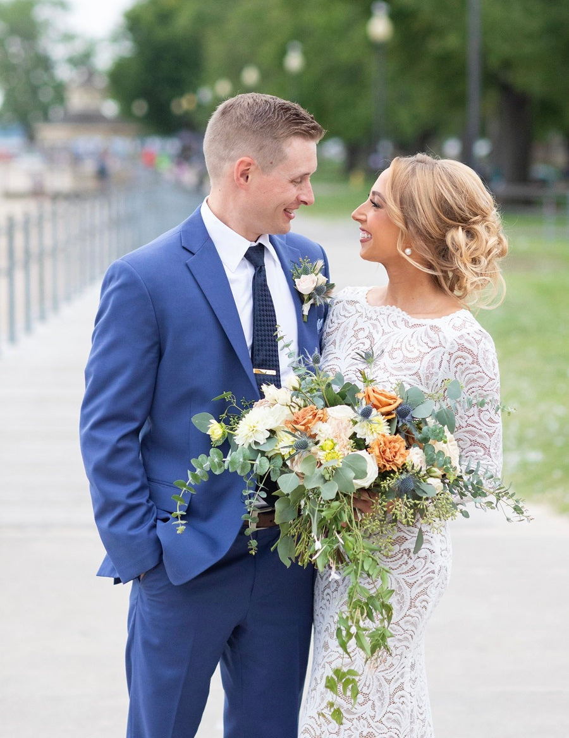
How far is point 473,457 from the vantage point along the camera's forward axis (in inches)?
112

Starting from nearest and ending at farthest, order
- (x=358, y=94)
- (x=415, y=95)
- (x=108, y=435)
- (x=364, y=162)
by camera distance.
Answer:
(x=108, y=435), (x=415, y=95), (x=358, y=94), (x=364, y=162)

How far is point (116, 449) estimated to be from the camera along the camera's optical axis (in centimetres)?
270

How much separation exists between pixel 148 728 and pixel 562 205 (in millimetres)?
32053

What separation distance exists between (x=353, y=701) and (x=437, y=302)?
3.63 ft

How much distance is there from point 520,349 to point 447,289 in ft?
28.8

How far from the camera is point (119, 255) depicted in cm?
1923

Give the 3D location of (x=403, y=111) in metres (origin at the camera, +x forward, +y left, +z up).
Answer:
(46.91, -5.15, 11.20)

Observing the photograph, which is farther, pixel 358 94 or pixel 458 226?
pixel 358 94

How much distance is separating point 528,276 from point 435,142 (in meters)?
48.6

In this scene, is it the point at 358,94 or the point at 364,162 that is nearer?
the point at 358,94

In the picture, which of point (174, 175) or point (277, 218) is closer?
point (277, 218)

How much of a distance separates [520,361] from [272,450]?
8.71 meters

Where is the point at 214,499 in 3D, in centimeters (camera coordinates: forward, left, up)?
(280, 18, -34)

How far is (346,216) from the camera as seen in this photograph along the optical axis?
30438 millimetres

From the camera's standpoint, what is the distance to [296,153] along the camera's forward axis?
2777 mm

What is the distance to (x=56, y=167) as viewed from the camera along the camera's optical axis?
177 feet

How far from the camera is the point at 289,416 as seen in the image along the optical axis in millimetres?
2576

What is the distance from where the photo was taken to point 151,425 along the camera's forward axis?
2.82 metres

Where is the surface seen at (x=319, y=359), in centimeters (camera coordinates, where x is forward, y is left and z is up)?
(273, -9, 2)

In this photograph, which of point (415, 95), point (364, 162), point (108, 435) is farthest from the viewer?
point (364, 162)

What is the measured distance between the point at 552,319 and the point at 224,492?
11246 mm

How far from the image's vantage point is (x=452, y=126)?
5644 cm
